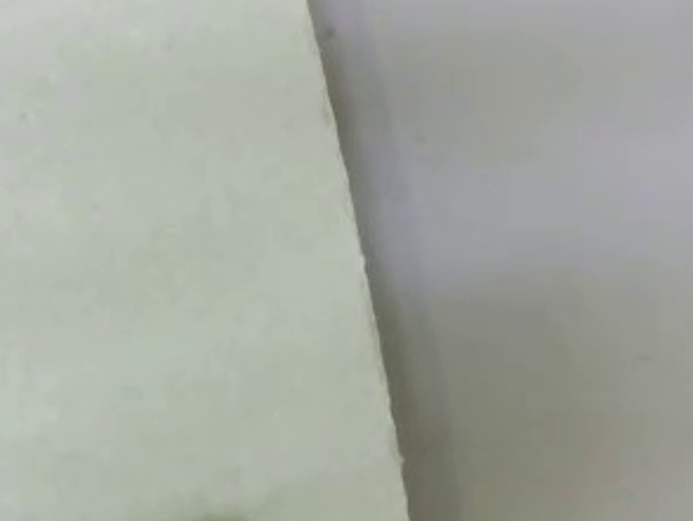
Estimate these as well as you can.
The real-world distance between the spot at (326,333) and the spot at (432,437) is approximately 6 cm.
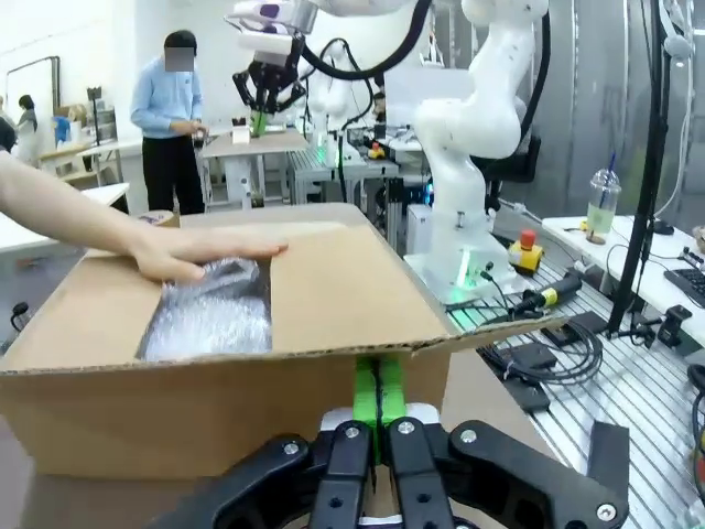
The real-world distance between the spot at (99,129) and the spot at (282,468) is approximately 525 cm.
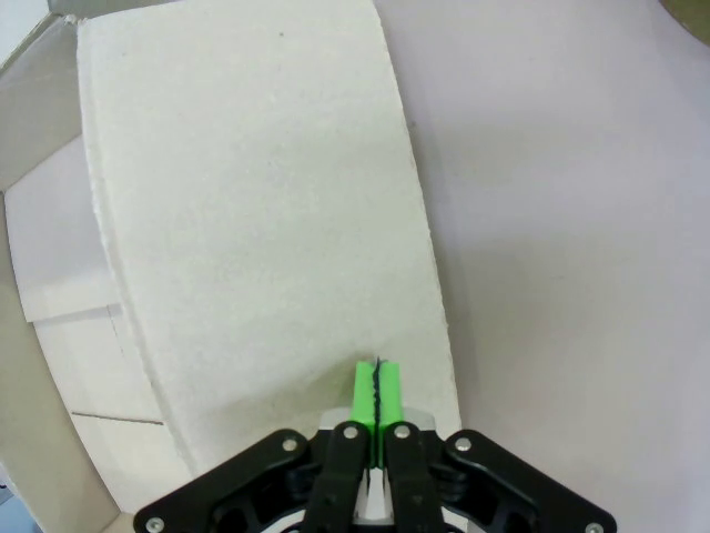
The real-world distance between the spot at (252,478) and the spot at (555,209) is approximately 17 cm.
